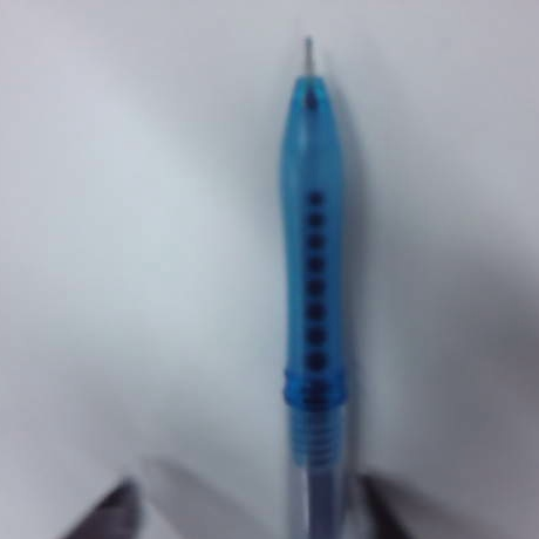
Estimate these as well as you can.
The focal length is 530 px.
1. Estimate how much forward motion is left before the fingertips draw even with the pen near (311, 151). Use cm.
approx. 1.6 cm
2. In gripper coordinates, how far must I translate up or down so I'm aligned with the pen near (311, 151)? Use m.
0.056 m up
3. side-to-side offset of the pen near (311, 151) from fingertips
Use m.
0.010 m to the right
